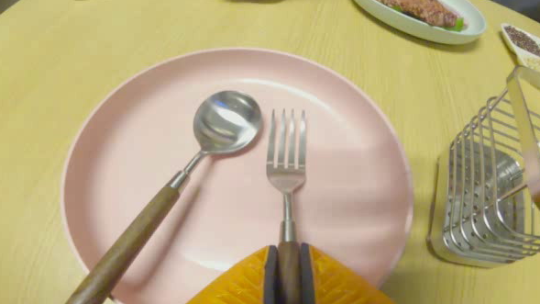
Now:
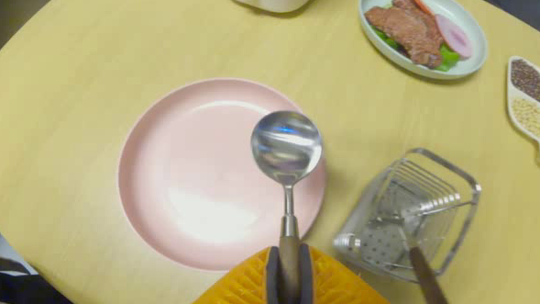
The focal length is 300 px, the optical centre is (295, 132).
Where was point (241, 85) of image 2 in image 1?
[245, 58]
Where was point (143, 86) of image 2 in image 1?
[103, 83]
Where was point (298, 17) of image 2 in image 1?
[283, 2]
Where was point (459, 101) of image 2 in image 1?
[478, 63]
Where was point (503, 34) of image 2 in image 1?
[484, 7]
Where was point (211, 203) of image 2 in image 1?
[235, 223]
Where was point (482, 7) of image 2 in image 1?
out of view
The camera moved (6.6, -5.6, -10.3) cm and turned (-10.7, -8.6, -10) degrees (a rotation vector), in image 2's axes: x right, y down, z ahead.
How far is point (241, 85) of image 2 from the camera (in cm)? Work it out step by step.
Match in image 1: (245, 58)
Lens distortion: too large to triangulate
Depth by eye ≈ 31.7 cm
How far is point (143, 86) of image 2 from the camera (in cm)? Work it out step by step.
Match in image 1: (103, 83)
Lens distortion: too large to triangulate
Depth by eye ≈ 34.1 cm
